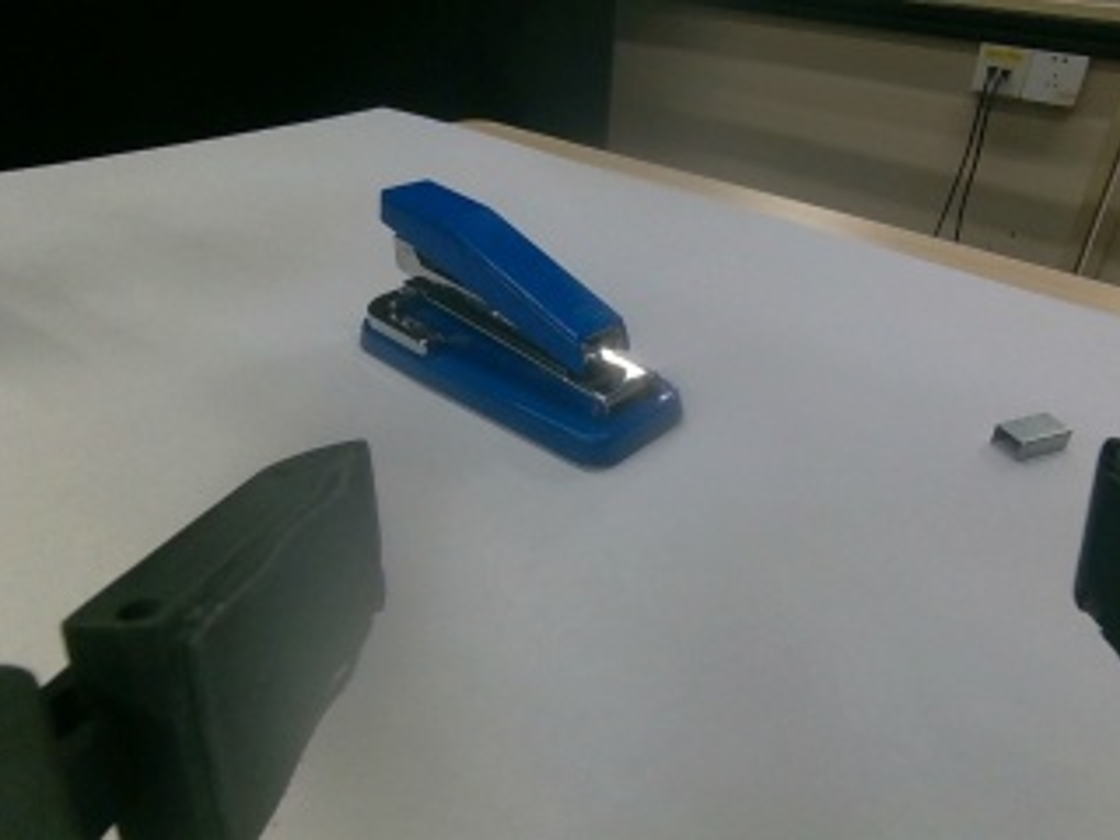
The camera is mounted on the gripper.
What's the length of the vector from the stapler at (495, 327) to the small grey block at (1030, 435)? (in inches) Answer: around 7.5 inches
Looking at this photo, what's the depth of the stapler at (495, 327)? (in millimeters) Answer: around 274 millimeters
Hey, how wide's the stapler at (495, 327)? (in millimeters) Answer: around 57 millimeters
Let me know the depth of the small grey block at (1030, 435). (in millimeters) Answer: around 261 millimeters
